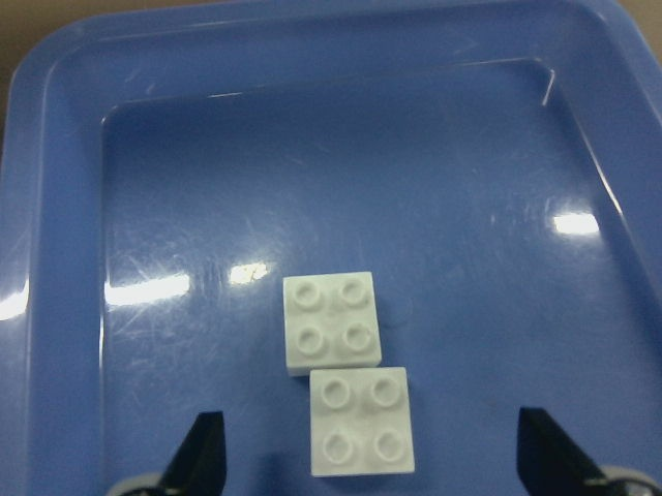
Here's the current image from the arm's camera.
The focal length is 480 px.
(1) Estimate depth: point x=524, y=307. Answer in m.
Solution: Roughly 0.188 m.
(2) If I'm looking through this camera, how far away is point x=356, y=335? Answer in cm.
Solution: Somewhere near 16.1 cm.
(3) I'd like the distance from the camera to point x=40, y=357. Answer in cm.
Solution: The depth is 15.1 cm.
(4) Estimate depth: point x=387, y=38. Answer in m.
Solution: Depth: 0.223 m.
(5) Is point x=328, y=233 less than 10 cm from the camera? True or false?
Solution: False.
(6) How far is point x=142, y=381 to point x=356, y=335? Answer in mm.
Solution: My estimate is 79 mm.
